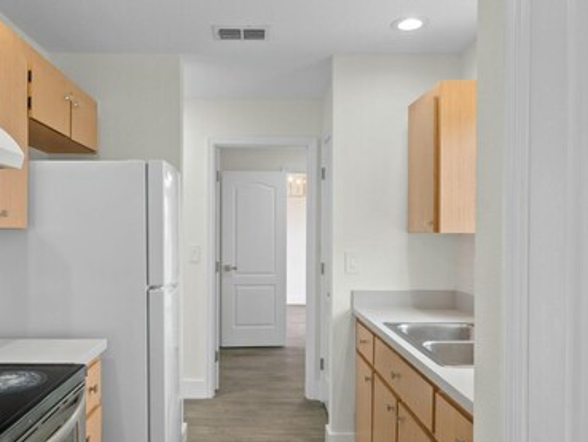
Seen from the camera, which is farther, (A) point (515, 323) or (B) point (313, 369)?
(B) point (313, 369)

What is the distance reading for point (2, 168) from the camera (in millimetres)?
1859

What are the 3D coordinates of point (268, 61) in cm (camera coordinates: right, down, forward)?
(-16, -98, 337)

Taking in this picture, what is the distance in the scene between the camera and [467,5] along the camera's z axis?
2.61m

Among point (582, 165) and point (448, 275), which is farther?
point (448, 275)

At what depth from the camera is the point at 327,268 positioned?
3.88 meters

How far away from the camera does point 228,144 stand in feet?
14.1

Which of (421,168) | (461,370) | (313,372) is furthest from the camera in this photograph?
(313,372)

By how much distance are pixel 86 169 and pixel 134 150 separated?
36.6 inches

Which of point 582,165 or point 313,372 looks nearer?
point 582,165

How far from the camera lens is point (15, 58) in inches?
81.2

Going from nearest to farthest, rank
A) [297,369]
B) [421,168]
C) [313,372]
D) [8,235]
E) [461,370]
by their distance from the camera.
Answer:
[461,370], [8,235], [421,168], [313,372], [297,369]

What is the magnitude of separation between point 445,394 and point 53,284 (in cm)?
163

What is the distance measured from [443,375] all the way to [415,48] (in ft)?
7.04

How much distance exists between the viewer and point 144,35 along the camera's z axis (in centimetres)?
294

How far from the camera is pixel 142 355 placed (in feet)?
7.46

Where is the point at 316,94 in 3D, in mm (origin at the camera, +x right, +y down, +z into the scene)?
(166, -965, 4187)

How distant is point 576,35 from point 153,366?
2.02 metres

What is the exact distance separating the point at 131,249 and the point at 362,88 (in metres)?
1.76

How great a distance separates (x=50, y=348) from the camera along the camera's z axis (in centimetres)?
205

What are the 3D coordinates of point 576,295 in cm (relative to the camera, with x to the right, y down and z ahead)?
(38, 10, 75)

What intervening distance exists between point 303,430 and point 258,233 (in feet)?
9.02

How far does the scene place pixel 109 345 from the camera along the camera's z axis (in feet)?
7.41
